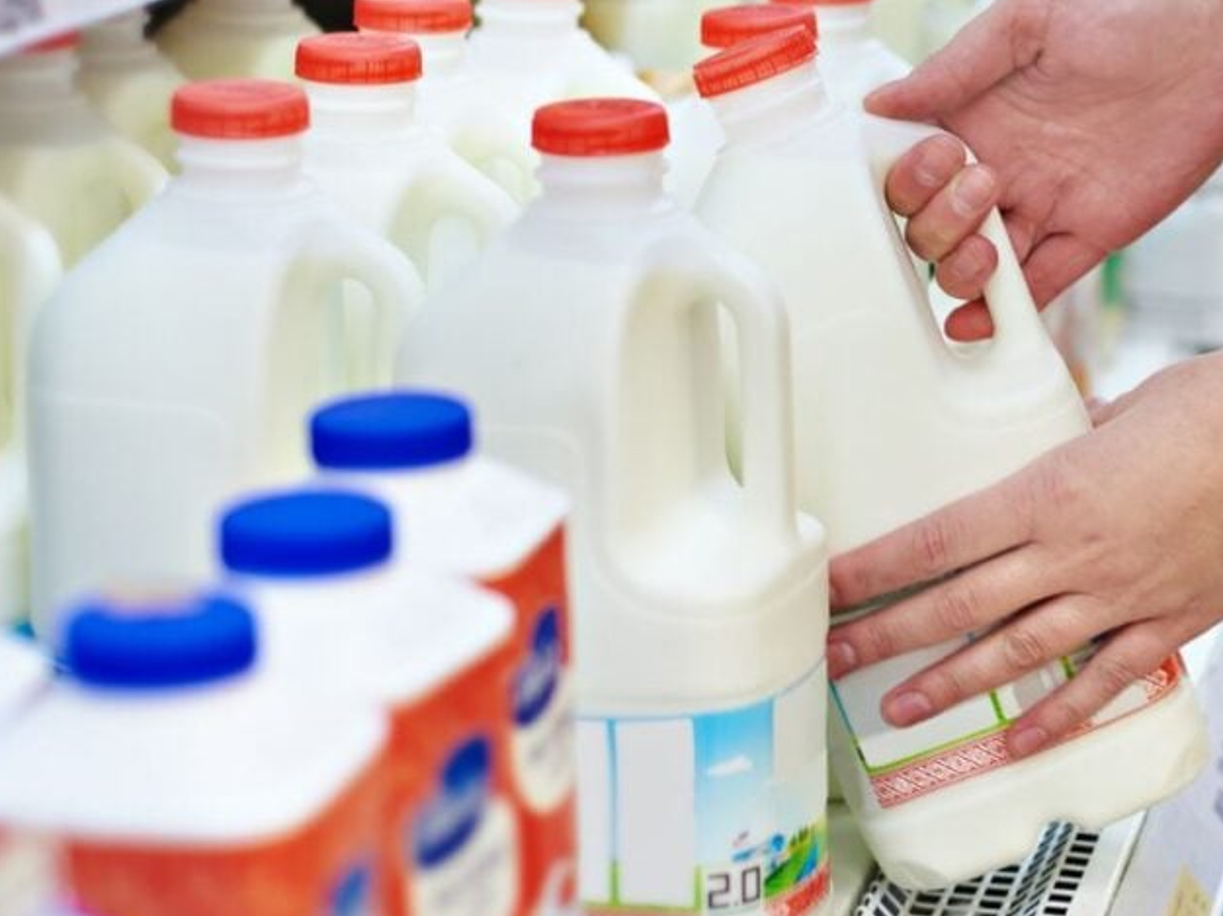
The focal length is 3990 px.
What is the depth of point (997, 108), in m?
1.494
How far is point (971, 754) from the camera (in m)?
1.304
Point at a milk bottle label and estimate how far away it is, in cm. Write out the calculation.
Pixel: (964, 727)
Endpoints: (854, 741), (1179, 680)
Size in the image = sqrt((1179 - 854)**2 + (741 - 680)**2) = 331 px
Physical size ~ 10.8 cm
Depth = focal length * physical size / size in the image = 3990 * 10.8 / 331 = 130.2 cm
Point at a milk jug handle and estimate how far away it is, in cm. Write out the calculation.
Pixel: (753, 364)
Endpoints: (706, 235), (792, 530)
Size in the image = sqrt((792 - 706)**2 + (530 - 235)**2) = 307 px
Physical size ~ 9.1 cm
Depth = focal length * physical size / size in the image = 3990 * 9.1 / 307 = 118.3 cm
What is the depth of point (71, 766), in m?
0.903
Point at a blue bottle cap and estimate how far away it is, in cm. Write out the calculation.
Pixel: (159, 641)
Endpoints: (67, 647), (253, 637)
Size in the image = sqrt((253 - 67)**2 + (647 - 637)**2) = 186 px
Physical size ~ 4.2 cm
Depth = focal length * physical size / size in the image = 3990 * 4.2 / 186 = 90.1 cm
